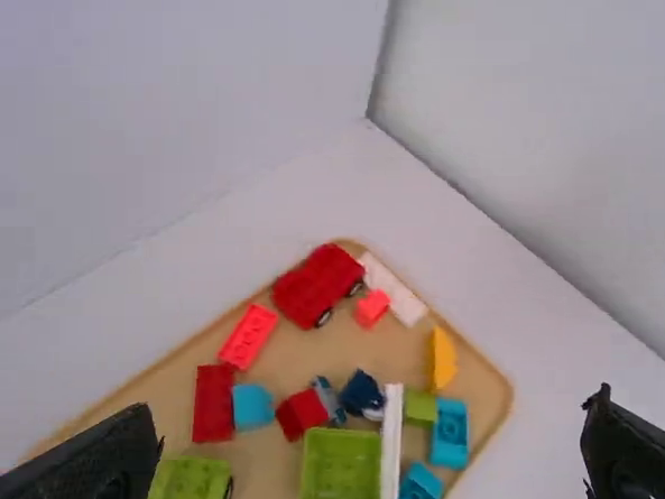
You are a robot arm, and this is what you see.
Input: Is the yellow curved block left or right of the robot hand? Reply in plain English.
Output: To reach the yellow curved block, the hand has to go right.
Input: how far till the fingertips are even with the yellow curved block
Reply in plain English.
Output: Moving straight along its axis, the tool tip reaches the level of the yellow curved block after 282 mm.
